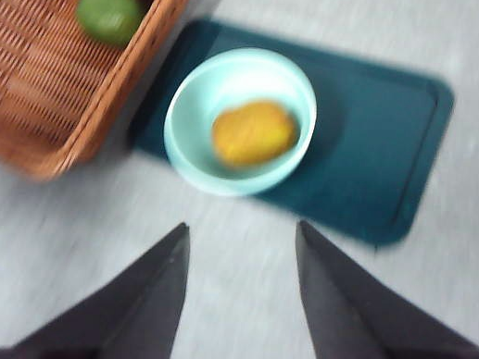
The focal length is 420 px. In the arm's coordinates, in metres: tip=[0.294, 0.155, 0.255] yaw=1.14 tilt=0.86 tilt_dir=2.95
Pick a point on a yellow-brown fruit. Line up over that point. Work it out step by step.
Yellow-brown fruit: at (110, 16)
Where the gripper would land: (318, 303)
Error right in the image ≈ -0.170 m
Error up in the image ≈ 0.250 m
Image right, in the arm's axes = (cos(yaw), sin(yaw)) = (cos(1.14), sin(1.14)) = (0.418, 0.909)
Image up, in the arm's axes = (-sin(yaw), cos(yaw)) = (-0.909, 0.418)
Move = error right × image right + error up × image up = -0.170 × (0.418, 0.909) + 0.250 × (-0.909, 0.418) = (-0.298, -0.050) m
Target = tip + move = (0.294, 0.155) + (-0.298, -0.050) = (-0.004, 0.105) m
Distance to move = √((-0.298)² + (-0.050)²) = 0.302 m
Lined up already (within 0.02 m)? 0.302 ≥ 0.02, so no
